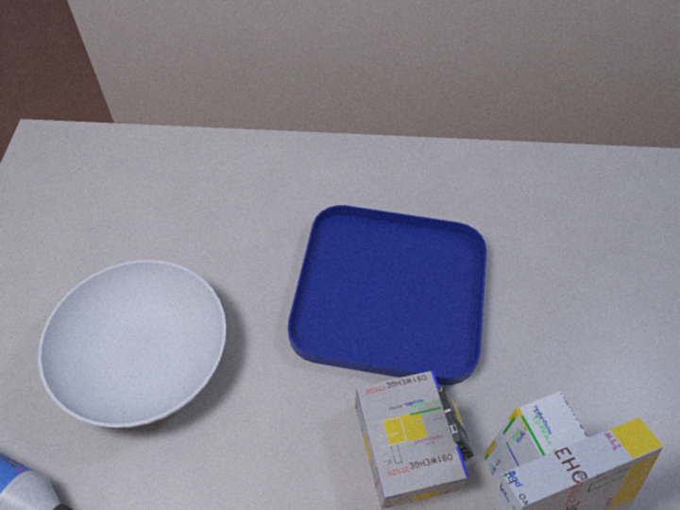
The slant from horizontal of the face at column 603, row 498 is 76°.
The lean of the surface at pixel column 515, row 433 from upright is 0°.
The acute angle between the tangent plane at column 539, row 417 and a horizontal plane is 0°.
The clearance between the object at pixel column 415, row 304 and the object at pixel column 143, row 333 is 6.7 cm.
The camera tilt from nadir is 34°.
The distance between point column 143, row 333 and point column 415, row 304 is 29.8 cm.
